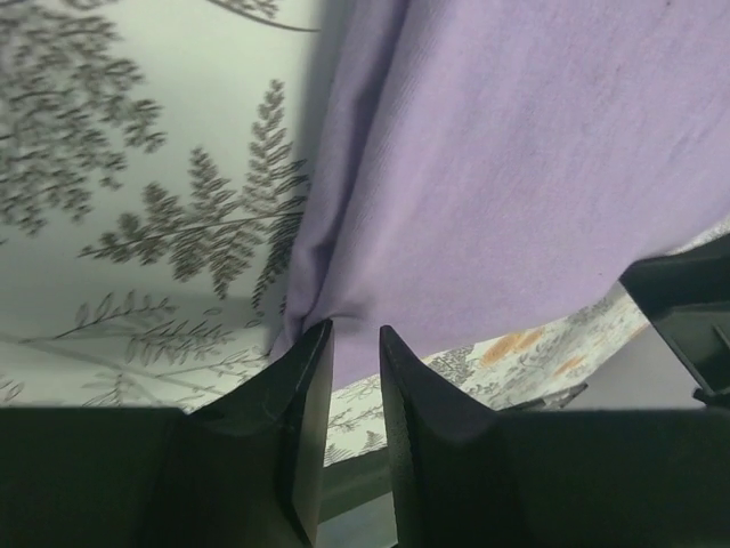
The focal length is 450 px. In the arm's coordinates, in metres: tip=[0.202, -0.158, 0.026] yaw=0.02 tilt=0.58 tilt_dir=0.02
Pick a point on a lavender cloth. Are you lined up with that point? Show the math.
Lavender cloth: at (520, 147)
Where the gripper would land: (351, 331)
Error right in the image ≈ 0.048 m
Error up in the image ≈ 0.058 m
Image right, in the arm's axes = (cos(yaw), sin(yaw)) = (cos(0.02), sin(0.02)) = (1.000, 0.020)
Image up, in the arm's axes = (-sin(yaw), cos(yaw)) = (-0.020, 1.000)
Move = error right · image right + error up · image up = 0.048 · (1.000, 0.020) + 0.058 · (-0.020, 1.000) = (0.047, 0.059) m
New position = tip + move = (0.202, -0.158) + (0.047, 0.059) = (0.249, -0.099) m
Distance to move = √(0.047² + 0.059²) = 0.075 m
Lined up (within 0.02 m)? 0.075 ≥ 0.02, so no
